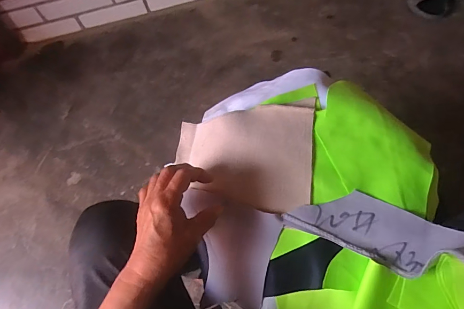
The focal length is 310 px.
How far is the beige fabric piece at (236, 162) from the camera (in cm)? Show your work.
Opposite edges: (176, 155), (312, 155)
True span ~ 18.9 cm
Apparent span = 312 - 176 = 136 px
Depth = focal length * true span / apparent span = 310 * 18.9 / 136 = 43.1 cm
